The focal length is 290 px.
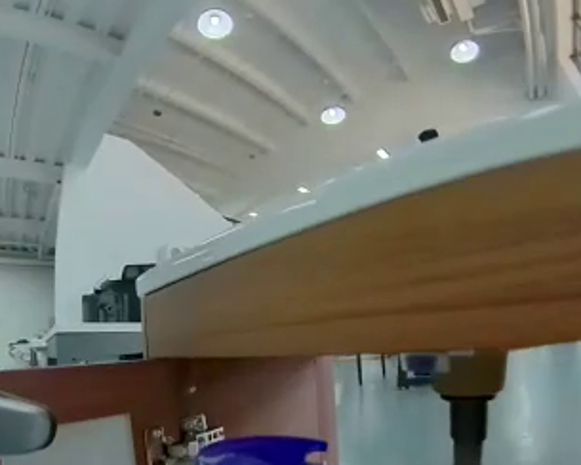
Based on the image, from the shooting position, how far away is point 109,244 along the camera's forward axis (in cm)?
323.8

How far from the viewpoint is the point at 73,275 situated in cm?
258.4

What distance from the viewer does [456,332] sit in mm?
105

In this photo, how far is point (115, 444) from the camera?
7.36 inches

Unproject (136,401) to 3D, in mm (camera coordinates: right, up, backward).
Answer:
(-152, -157, -221)

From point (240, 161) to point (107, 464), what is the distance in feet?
30.955

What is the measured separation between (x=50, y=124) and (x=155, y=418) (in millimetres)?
3302

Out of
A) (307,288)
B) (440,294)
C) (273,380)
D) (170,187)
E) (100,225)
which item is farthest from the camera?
(170,187)

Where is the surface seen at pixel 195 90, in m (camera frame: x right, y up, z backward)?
(-2.090, 3.387, -6.530)

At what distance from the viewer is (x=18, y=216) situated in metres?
3.496

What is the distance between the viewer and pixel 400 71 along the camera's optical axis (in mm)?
6496

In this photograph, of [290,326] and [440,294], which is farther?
[290,326]

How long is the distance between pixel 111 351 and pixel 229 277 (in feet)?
2.891

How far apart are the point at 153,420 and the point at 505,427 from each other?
1.206 m

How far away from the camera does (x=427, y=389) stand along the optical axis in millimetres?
1446

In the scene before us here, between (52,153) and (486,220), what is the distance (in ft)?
12.589

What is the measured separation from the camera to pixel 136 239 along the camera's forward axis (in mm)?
3638

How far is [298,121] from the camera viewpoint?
8.126m

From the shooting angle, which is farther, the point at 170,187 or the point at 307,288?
the point at 170,187

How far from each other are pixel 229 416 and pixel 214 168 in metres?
9.434

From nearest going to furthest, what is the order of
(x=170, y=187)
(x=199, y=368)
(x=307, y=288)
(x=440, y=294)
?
1. (x=440, y=294)
2. (x=307, y=288)
3. (x=199, y=368)
4. (x=170, y=187)

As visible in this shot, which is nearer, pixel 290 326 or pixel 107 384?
pixel 290 326

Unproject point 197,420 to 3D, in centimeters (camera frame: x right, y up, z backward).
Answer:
(-10.9, -21.5, -27.4)
